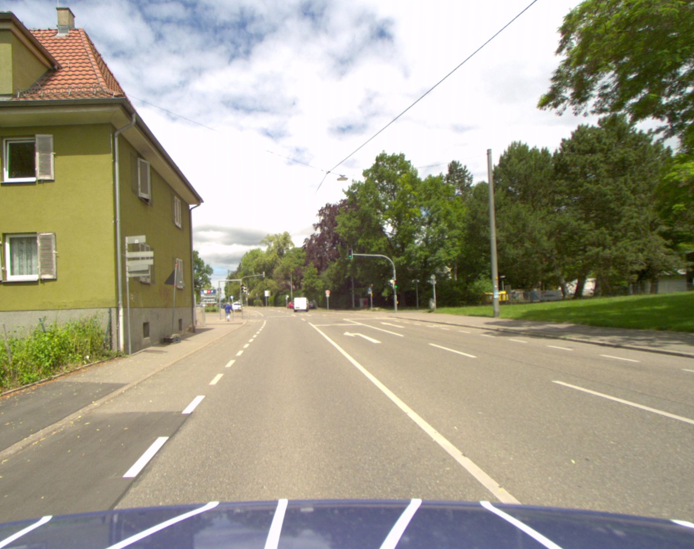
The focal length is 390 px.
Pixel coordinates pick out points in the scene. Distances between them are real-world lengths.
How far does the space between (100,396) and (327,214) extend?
2819 inches

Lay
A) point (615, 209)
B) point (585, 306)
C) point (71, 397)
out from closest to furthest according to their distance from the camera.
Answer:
1. point (71, 397)
2. point (585, 306)
3. point (615, 209)

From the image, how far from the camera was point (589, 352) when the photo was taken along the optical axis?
12.2 m

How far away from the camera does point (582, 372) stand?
891 cm

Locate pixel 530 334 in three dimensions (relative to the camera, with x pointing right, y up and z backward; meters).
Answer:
(6.87, -2.39, -16.52)

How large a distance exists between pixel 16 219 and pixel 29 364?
5.03m

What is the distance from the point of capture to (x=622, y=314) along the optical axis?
20.4m

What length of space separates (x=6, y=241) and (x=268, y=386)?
8792mm

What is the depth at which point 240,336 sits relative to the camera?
1803 centimetres

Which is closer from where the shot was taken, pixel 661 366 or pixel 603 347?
pixel 661 366

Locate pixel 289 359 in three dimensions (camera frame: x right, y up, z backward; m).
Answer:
(-1.64, -2.36, -10.61)

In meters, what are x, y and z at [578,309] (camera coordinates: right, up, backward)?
(13.00, -2.15, -25.19)

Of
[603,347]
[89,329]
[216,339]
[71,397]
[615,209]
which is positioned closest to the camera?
[71,397]

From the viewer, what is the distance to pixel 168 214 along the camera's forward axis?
1529 centimetres

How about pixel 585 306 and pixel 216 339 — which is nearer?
pixel 216 339

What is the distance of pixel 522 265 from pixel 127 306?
36286 mm

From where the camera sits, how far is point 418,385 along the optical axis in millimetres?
7516

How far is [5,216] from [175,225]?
6.97 metres

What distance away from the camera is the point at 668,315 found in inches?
754

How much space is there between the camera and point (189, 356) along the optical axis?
11457 millimetres

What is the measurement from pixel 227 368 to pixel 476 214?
35763mm

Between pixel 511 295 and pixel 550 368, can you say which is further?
pixel 511 295

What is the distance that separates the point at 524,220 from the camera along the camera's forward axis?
3965cm
